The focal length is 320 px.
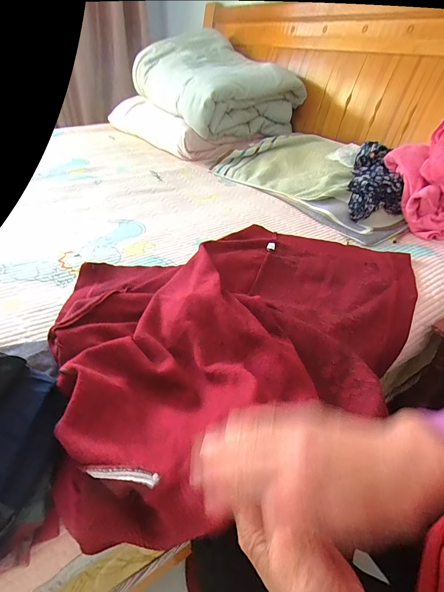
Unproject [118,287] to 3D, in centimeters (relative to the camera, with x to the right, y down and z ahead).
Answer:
(-18.4, -1.5, 56.5)

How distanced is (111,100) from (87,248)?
2064mm

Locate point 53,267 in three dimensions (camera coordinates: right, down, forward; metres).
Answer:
(-0.332, -0.056, 0.623)

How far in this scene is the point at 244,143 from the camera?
1.15 m

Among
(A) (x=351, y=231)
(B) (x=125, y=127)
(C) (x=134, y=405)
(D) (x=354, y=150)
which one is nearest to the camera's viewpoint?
(C) (x=134, y=405)

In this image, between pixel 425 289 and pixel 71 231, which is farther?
pixel 71 231

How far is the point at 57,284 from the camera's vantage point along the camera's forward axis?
0.58 meters

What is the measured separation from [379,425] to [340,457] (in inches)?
1.86

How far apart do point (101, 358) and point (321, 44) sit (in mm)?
1473

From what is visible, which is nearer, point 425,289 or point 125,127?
point 425,289

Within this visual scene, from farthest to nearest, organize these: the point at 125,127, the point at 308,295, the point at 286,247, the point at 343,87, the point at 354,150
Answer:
the point at 125,127 → the point at 343,87 → the point at 354,150 → the point at 286,247 → the point at 308,295

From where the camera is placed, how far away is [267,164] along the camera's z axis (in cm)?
102.5

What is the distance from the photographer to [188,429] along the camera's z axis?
0.32 meters

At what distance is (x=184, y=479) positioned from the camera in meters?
0.27

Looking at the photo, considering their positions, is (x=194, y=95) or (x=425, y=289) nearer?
(x=425, y=289)

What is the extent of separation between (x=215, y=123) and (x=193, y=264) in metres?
0.75

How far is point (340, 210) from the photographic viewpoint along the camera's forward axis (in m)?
0.79

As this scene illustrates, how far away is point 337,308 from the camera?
523 millimetres

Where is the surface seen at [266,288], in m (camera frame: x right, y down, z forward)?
(0.081, -0.014, 0.581)

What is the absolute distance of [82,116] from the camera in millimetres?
2110

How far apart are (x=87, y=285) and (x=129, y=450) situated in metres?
0.36

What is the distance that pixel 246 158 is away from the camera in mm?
1047

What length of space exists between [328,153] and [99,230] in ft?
2.33
